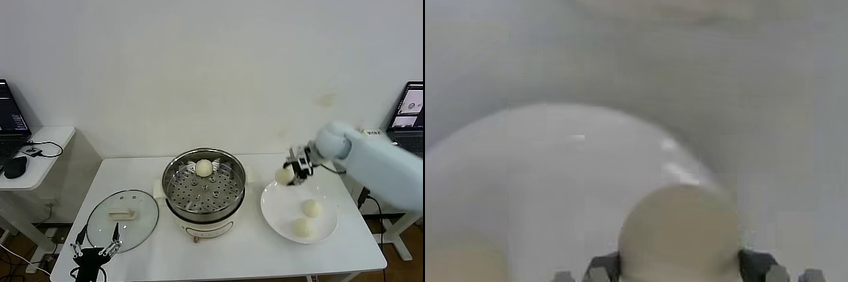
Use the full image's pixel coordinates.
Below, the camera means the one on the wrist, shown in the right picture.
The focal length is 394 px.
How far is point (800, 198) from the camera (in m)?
0.399
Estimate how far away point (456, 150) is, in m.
0.284
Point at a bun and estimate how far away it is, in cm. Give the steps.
Location: (680, 239)
Opposite edges: (618, 244), (739, 238)
Size in the image = √((739 - 618)² + (244 - 238)²) = 121 px
Actual size ≈ 7.0 cm
Depth = focal length × actual size / size in the image = 394 × 7.0 / 121 = 22.8 cm
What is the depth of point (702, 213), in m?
0.230
